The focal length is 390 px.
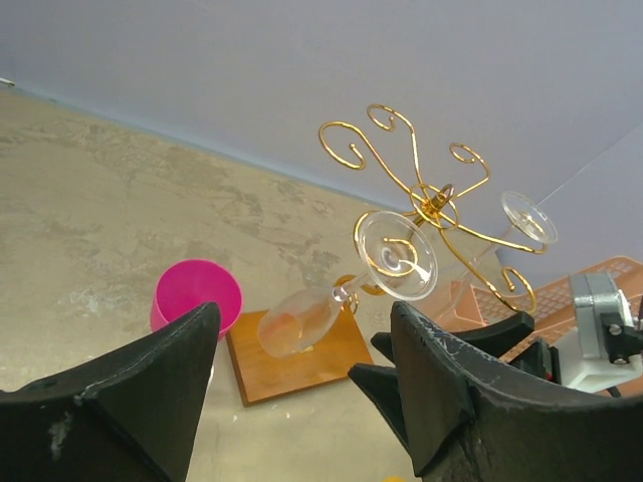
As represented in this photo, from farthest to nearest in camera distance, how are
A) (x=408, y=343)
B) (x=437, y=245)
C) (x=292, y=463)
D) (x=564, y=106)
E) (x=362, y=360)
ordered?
(x=437, y=245) → (x=564, y=106) → (x=362, y=360) → (x=292, y=463) → (x=408, y=343)

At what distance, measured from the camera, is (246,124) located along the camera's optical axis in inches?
29.12

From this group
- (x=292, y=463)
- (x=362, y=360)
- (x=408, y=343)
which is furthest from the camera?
(x=362, y=360)

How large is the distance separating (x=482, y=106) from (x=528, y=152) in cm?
18.9

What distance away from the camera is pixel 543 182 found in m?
0.95

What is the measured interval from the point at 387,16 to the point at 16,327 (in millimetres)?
658

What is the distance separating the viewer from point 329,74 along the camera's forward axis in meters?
0.68

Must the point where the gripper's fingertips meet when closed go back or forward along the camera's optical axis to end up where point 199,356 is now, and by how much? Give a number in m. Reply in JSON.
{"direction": "back", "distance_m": 0.026}

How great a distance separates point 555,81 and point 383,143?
1.117ft

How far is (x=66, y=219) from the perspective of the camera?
1.732 ft

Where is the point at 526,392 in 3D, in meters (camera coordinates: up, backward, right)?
(-0.025, -0.066, 0.034)

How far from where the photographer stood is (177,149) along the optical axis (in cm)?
70.9

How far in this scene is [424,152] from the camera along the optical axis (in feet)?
2.75

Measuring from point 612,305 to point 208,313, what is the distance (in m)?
0.21

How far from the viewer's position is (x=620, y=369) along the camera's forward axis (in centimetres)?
21.2

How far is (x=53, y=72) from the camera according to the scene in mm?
627

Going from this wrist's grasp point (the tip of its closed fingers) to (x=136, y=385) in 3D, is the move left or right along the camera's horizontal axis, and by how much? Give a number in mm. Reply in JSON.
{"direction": "left", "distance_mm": 31}

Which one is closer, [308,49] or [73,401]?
[73,401]

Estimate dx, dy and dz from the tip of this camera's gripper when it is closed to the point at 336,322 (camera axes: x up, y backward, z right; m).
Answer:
(-0.099, -0.471, 0.023)

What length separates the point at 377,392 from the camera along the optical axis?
27.5 cm

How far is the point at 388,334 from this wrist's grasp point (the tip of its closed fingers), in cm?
19.7

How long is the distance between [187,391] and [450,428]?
7.3 centimetres

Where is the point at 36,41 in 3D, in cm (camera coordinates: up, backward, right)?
(31.0, -59.0, -44.2)

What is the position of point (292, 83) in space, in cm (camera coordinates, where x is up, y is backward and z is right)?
(28.4, -68.7, -6.0)

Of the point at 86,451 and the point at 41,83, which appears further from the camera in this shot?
the point at 41,83

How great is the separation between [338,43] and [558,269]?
71.6 centimetres

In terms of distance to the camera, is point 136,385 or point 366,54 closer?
point 136,385
